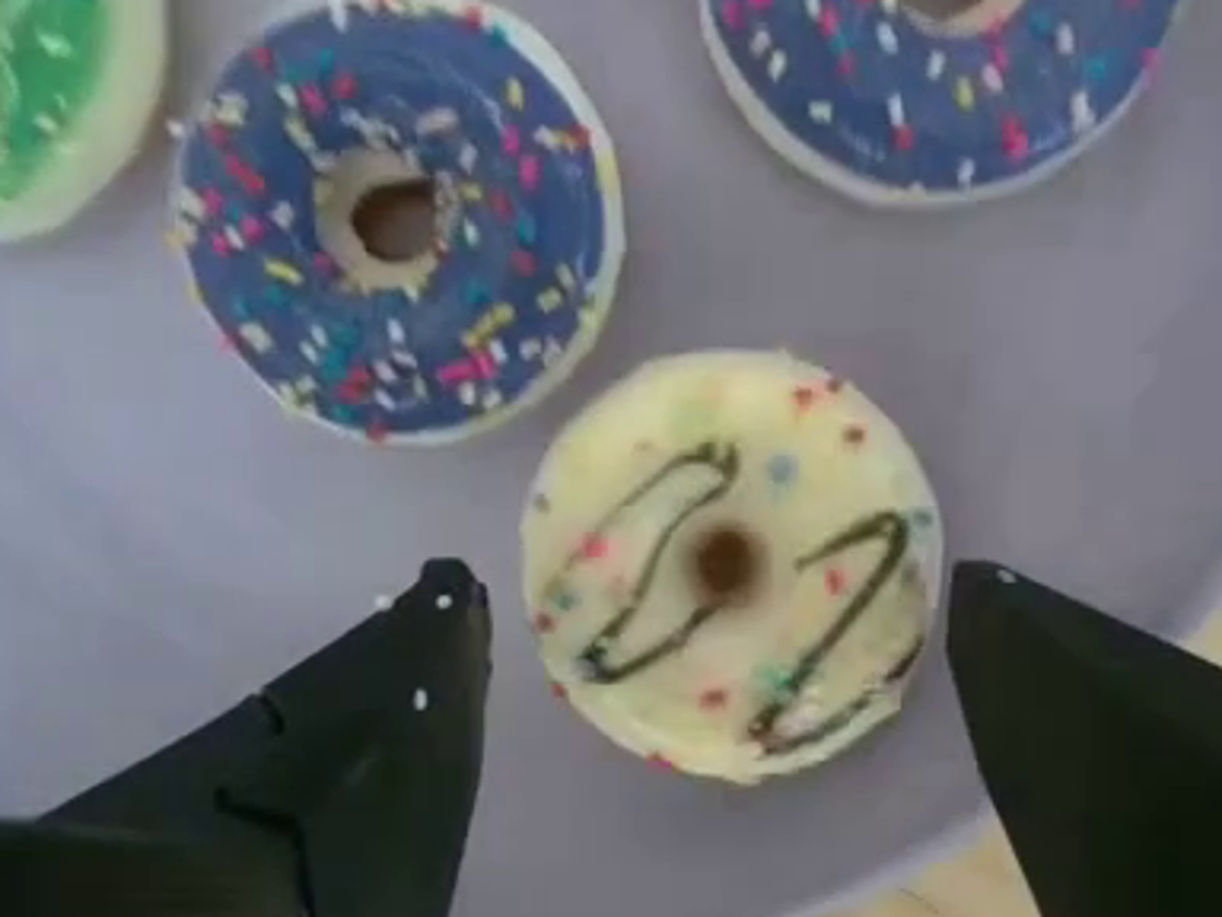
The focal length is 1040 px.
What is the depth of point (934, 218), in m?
0.121
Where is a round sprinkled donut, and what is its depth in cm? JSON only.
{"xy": [412, 326], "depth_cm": 11.4}
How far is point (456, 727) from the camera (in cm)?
9.0
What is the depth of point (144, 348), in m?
0.135
